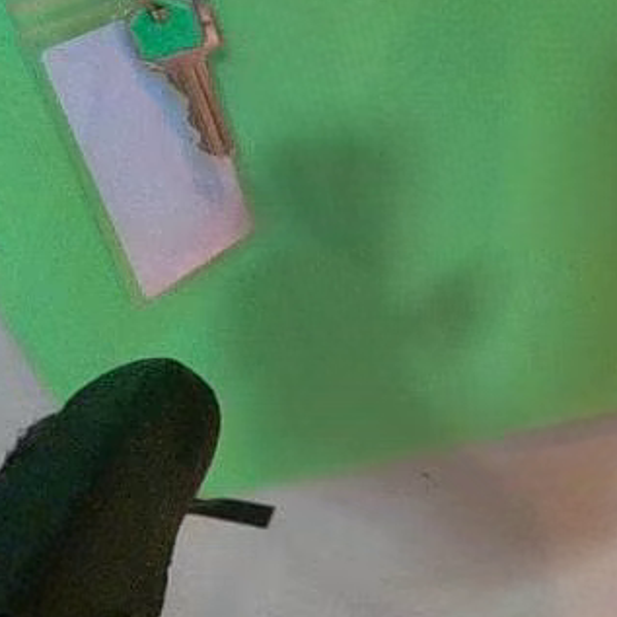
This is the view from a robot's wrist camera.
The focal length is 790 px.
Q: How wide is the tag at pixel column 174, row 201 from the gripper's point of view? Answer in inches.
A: Approx. 1.4 in
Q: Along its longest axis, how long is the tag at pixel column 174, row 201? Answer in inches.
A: Approx. 3.1 in
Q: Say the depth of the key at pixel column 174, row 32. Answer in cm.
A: Approx. 22.9 cm
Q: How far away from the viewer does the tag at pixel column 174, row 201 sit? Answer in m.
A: Approx. 0.252 m
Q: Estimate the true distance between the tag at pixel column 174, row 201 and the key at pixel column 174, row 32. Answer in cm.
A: Approx. 5.1 cm
